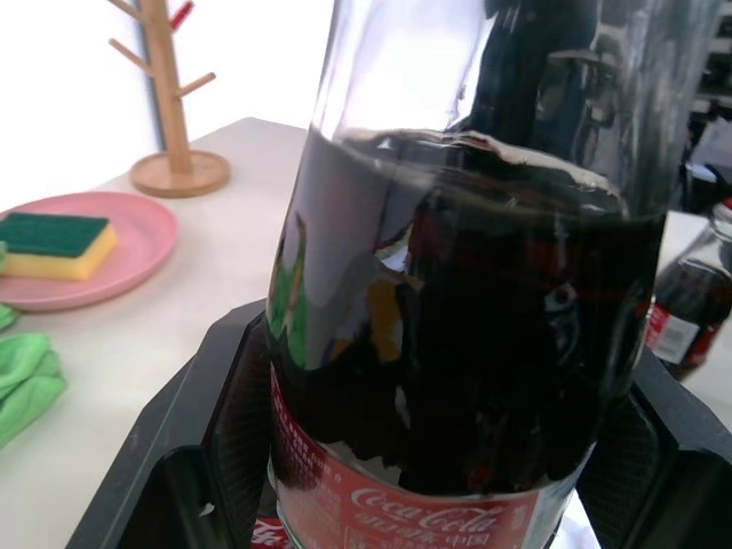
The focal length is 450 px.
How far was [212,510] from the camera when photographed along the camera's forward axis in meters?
0.061

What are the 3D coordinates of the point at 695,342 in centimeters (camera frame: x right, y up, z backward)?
(21.5, -4.4, -28.7)

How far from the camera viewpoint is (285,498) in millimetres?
71

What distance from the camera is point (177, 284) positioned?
42.6 centimetres

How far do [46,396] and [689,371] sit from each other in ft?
1.447

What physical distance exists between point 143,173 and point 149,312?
0.924ft

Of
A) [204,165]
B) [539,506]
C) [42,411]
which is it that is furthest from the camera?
[204,165]

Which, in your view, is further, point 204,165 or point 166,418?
point 204,165

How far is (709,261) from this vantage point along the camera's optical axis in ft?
0.895

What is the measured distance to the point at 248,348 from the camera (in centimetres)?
7.1

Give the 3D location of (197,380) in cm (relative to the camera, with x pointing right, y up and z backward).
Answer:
(-2.4, -1.5, -6.5)

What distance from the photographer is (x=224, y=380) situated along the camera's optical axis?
0.065 m

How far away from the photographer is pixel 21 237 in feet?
1.353

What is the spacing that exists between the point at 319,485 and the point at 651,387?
0.051 meters

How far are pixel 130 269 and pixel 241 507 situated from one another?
0.409m

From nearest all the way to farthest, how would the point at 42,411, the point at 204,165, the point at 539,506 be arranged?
the point at 539,506
the point at 42,411
the point at 204,165

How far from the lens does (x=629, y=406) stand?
6.5 centimetres

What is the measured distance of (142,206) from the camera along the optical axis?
50.1cm

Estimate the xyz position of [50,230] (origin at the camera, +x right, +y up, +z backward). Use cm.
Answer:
(-29.7, 4.2, -42.4)

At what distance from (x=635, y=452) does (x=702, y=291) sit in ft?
0.902

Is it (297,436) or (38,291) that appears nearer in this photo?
(297,436)
